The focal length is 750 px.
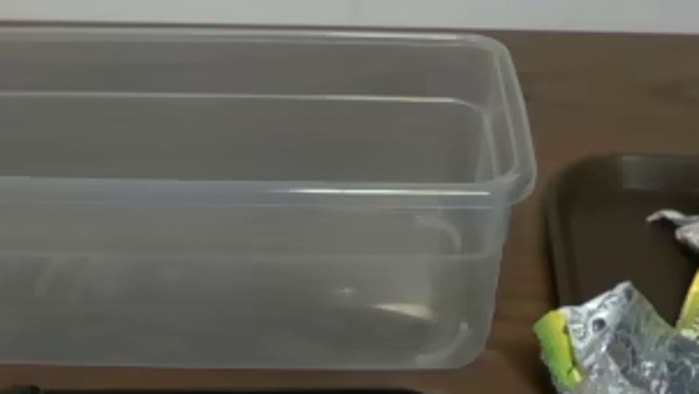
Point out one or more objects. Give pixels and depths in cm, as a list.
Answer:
- tub [123, 191]: 26.6 cm

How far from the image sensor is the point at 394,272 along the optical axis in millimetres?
288

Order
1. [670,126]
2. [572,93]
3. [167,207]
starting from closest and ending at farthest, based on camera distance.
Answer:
[167,207]
[670,126]
[572,93]

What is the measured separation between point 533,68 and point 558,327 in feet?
0.97

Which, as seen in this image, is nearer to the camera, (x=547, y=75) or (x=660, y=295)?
(x=660, y=295)

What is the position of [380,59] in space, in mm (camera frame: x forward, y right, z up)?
(357, 16, 66)

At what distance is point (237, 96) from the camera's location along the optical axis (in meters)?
0.38

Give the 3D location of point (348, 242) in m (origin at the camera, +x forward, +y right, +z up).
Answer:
(0.279, 0.000, -0.016)

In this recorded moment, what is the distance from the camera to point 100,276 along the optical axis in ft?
0.98

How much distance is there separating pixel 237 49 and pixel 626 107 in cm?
27.6

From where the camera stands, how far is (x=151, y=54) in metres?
0.37

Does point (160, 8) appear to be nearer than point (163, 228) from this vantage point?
No

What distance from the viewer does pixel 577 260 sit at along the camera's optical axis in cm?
36.9

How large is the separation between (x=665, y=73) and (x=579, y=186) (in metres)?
0.18

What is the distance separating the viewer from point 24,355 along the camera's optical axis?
13.07 inches

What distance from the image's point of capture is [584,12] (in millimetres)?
583

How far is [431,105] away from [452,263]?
108 millimetres

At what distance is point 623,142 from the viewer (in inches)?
18.13
